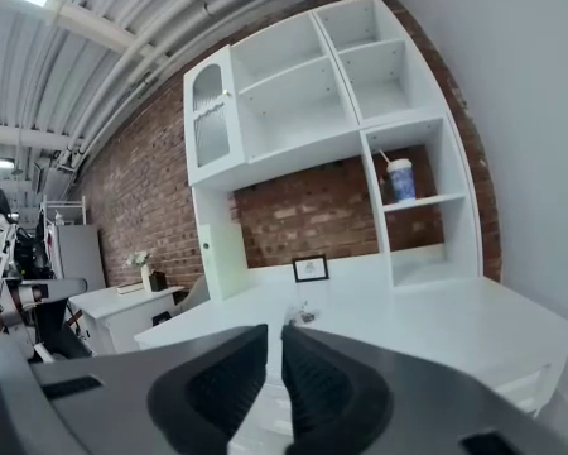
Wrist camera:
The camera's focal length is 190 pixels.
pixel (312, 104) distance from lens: 32.2 in
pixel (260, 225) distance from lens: 39.9 in
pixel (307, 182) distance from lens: 36.2 in
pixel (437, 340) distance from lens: 10.1 in
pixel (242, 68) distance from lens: 30.1 in
